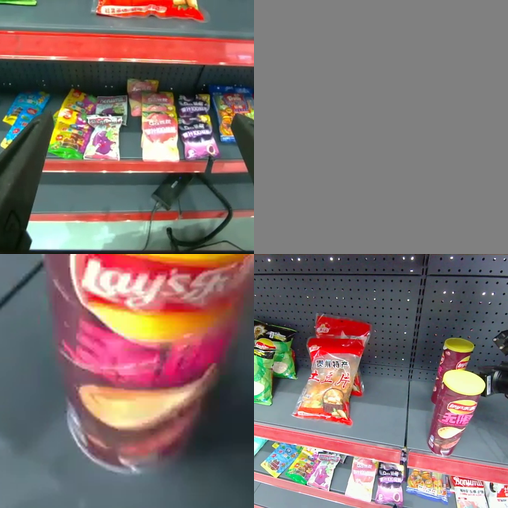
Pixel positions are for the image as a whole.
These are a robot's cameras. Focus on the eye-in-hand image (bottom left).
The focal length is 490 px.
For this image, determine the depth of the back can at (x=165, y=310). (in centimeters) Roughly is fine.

12 centimeters

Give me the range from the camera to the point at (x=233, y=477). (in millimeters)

266 millimeters

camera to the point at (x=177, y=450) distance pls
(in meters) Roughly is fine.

0.25 meters

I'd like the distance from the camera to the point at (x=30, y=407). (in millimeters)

283 millimeters

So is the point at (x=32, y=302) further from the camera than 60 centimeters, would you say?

no

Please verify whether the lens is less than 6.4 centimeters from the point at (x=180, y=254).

no

